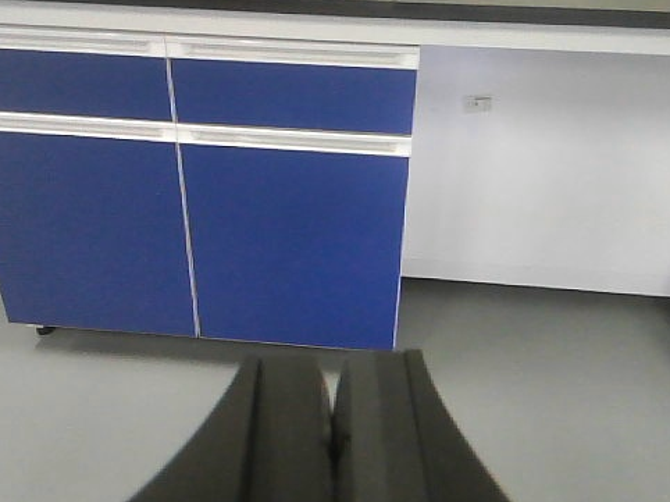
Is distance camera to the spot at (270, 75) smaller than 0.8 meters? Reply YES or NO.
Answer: NO
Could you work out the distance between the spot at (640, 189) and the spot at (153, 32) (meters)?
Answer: 1.048
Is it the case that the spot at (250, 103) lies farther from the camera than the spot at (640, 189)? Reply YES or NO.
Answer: NO
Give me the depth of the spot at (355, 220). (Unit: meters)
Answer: 1.190
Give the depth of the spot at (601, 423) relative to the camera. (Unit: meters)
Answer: 1.322
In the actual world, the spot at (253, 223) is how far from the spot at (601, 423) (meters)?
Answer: 0.757
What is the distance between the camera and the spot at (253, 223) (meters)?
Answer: 1.211
